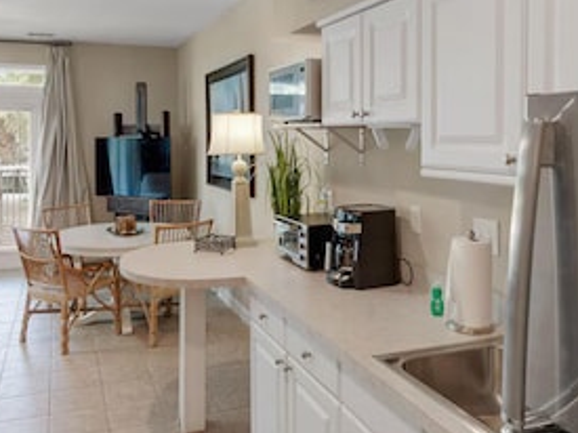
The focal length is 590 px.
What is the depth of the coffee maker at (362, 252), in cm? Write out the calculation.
Endpoints: (362, 204), (362, 289)
Physical size ≈ 33.7 cm
Apparent size = 289 − 204 = 85 px
Depth = focal length × physical size / apparent size = 590 × 33.7 / 85 = 233.9 cm
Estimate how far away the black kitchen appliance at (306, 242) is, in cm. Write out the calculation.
Endpoints: (274, 233), (332, 233)
Physical size ≈ 25.4 cm
Apparent size = 332 − 274 = 58 px
Depth = focal length × physical size / apparent size = 590 × 25.4 / 58 = 258.4 cm
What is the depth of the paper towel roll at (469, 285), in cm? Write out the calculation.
Endpoints: (468, 235), (468, 333)
Physical size ≈ 29.9 cm
Apparent size = 333 − 235 = 98 px
Depth = focal length × physical size / apparent size = 590 × 29.9 / 98 = 180.0 cm
